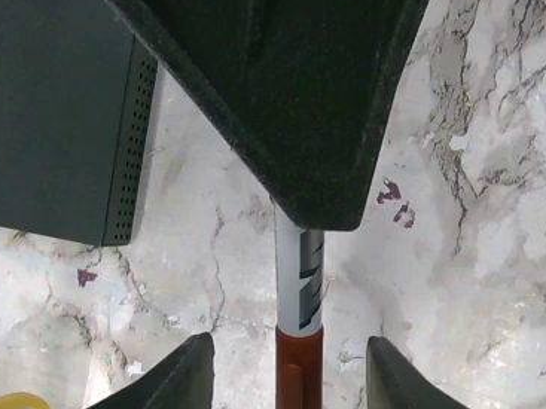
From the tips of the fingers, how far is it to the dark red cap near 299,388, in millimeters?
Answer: About 18 mm.
